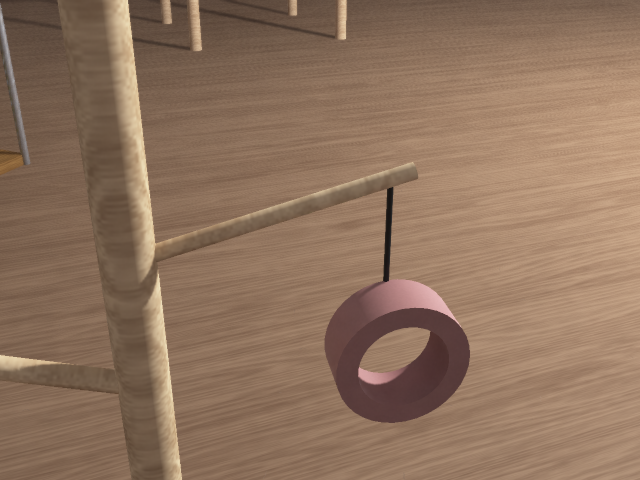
Estimate depth: the surface at 172,478. (in centimetres) Format: JSON
Answer:
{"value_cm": 26.6}
In three-dimensional space, how far apart are the surface at 139,19 and the surface at 5,459 in centimetres? Format: JSON
Answer:
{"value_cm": 182.8}
What's the range from the camera to the surface at 5,459 in centimetres? Format: JSON
Answer:
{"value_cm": 53.4}
